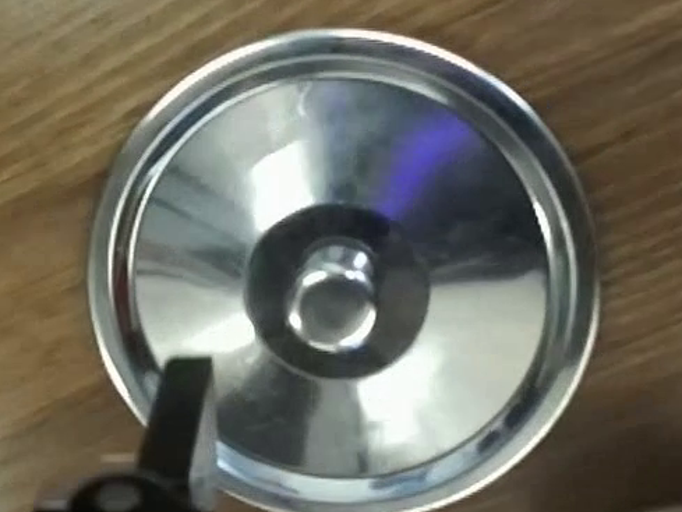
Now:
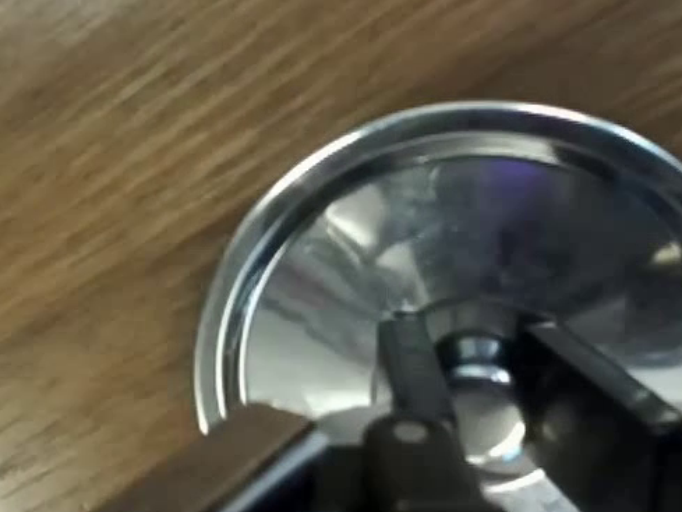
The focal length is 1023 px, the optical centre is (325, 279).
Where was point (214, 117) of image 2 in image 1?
[134, 64]
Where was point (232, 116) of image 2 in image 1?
[150, 64]
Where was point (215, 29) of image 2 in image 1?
out of view
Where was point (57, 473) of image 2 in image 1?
out of view
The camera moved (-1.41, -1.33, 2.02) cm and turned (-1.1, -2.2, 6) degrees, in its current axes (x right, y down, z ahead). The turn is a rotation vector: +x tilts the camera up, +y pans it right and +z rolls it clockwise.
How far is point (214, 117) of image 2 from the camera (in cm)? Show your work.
Match in image 1: (134, 64)
Lens distortion: small
Corrected for the turn = (134, 64) rotated by (1.1, 2.2, -6) degrees = (151, 64)
Disparity in x = 151 - 214 = -63 px
Pixels from centre = 151 - 325 = -174 px
Depth = (focal length · move right - pixels from centre · move ahead) / disparity = (1023 · (-1.41) - (-174) · 2.02) / (-63) = (-1442.43 - (-351.48)) / (-63) = -1090.95 / (-63) = 17.3 cm
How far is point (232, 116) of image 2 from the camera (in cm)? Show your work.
Match in image 1: (150, 64)
Lens distortion: small
Corrected for the turn = (150, 64) rotated by (1.1, 2.2, -6) degrees = (167, 62)
Disparity in x = 167 - 232 = -65 px
Pixels from centre = 167 - 325 = -158 px
Depth = (focal length · move right - pixels from centre · move ahead) / disparity = (1023 · (-1.41) - (-158) · 2.02) / (-65) = (-1442.43 - (-319.16)) / (-65) = -1123.27 / (-65) = 17.3 cm
